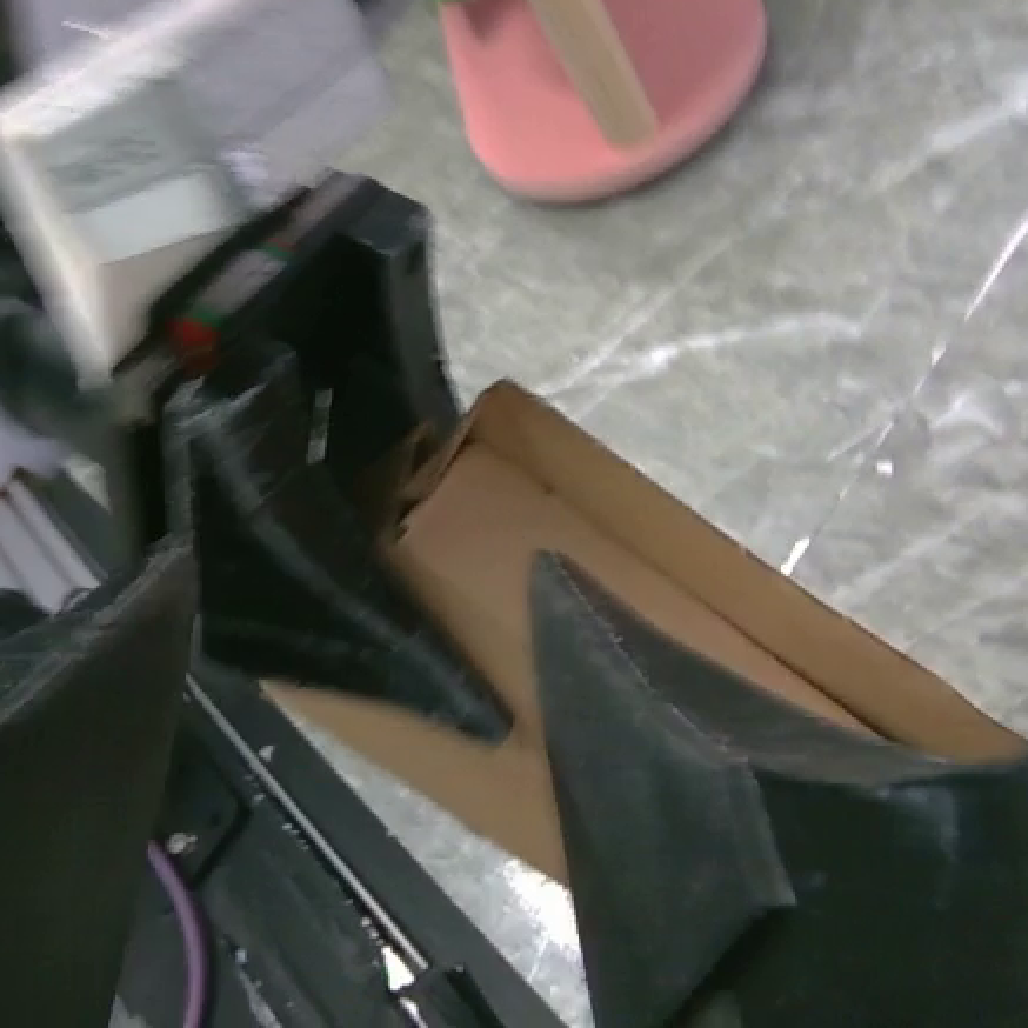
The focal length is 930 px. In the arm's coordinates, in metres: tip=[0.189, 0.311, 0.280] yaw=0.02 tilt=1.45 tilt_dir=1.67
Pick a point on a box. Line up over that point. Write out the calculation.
Box: at (521, 485)
Going straight down, the gripper lands at: (786, 832)
Offset right in the picture ≈ 0.008 m (as if seen from straight overhead; perspective puts the point's pixel left of the landing spot)
Offset up in the picture ≈ 0.038 m
Picture right, in the arm's axes = (cos(yaw), sin(yaw)) = (cos(0.02), sin(0.02)) = (1.000, 0.020)
Picture up, in the arm's axes = (-sin(yaw), cos(yaw)) = (-0.020, 1.000)
Move = offset right × picture right + offset up × picture up = 0.008 × (1.000, 0.020) + 0.038 × (-0.020, 1.000) = (0.007, 0.038) m
Goal = tip + move = (0.189, 0.311) + (0.007, 0.038) = (0.196, 0.349) m
Distance to move = √(0.007² + 0.038²) = 0.039 m
Lined up before the move (within 0.02 m)? 0.039 ≥ 0.02, so no
